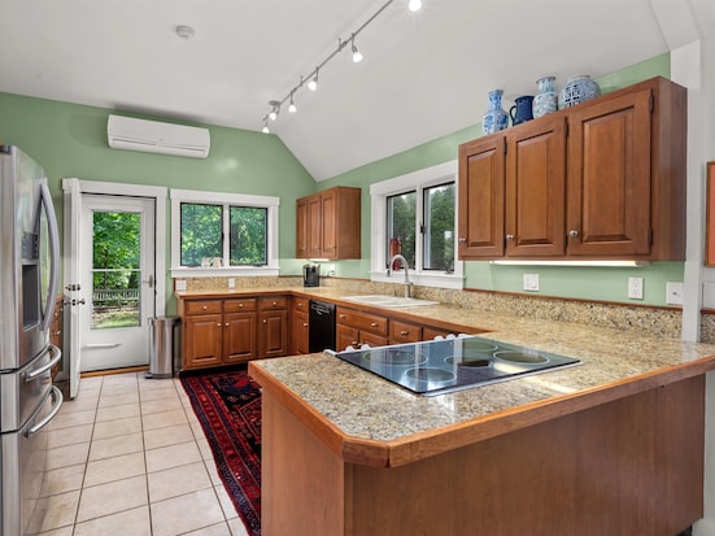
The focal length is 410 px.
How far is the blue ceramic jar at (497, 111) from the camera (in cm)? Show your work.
Edge pixels: (495, 89), (495, 132)
Actual size ≈ 27.7 cm
Size in pixels = 132 - 89 = 43 px
Distance from the camera = focal length * actual size / size in pixels = 410 * 27.7 / 43 = 264.1 cm
